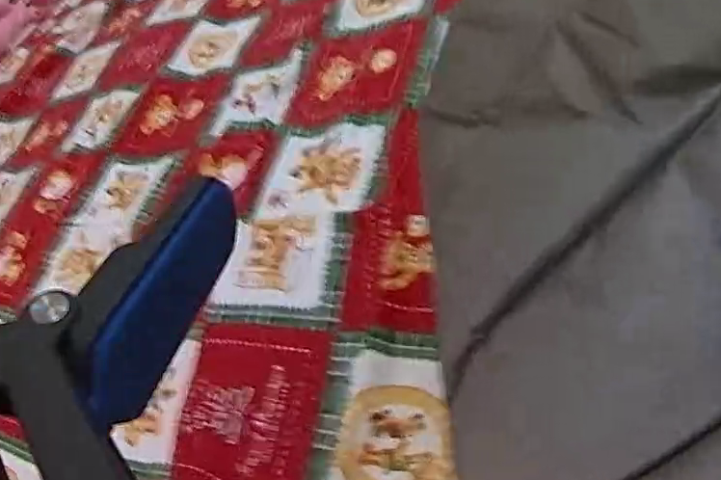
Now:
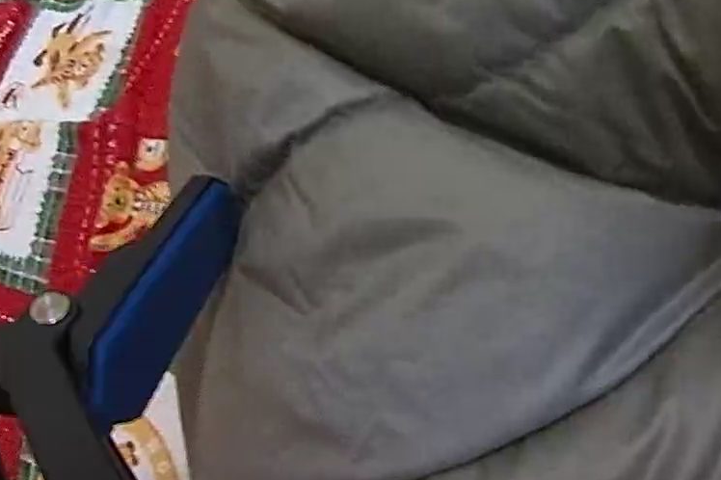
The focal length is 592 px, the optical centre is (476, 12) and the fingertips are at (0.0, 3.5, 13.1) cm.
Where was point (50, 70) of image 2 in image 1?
[311, 180]
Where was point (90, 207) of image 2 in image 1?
[372, 266]
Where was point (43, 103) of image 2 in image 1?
[312, 202]
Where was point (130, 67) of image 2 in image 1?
[390, 171]
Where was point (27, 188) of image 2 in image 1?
[310, 260]
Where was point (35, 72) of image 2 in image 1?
[296, 182]
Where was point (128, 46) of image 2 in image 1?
[381, 158]
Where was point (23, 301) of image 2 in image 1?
[319, 337]
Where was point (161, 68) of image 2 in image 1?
[412, 169]
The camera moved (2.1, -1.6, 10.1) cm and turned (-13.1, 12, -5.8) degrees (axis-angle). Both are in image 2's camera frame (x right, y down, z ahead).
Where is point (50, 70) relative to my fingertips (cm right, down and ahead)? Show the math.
Same point in image 1: (311, 180)
Lens distortion: too large to triangulate
Estimated depth ≈ 21.7 cm
Right of the camera ≈ -19.3 cm
Down from the camera ≈ 2.7 cm
Offset = (right, down, depth) − fingertips = (-19.3, 2.7, 21.7) − (0.0, 3.5, 13.1) = (-19.3, -0.8, 8.6) cm
Would closing now pinch that exact spot? no
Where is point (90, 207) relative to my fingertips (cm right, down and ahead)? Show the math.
Same point in image 1: (372, 266)
Lens distortion: too large to triangulate
Estimated depth ≈ 16.8 cm
Right of the camera ≈ -13.6 cm
Down from the camera ≈ 6.9 cm
Offset = (right, down, depth) − fingertips = (-13.6, 6.9, 16.8) − (0.0, 3.5, 13.1) = (-13.6, 3.4, 3.7) cm
Would closing now pinch that exact spot? no
